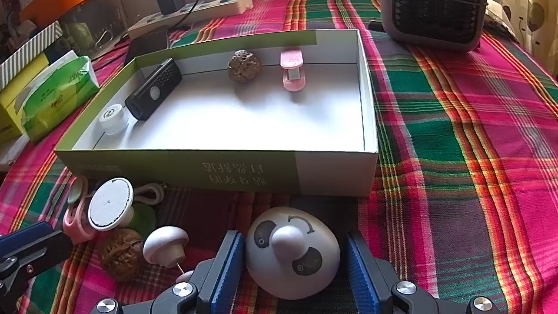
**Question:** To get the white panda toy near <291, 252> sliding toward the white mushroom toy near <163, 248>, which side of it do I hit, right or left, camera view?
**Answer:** right

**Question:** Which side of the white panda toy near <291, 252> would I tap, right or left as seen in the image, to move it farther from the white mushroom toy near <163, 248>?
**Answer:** left

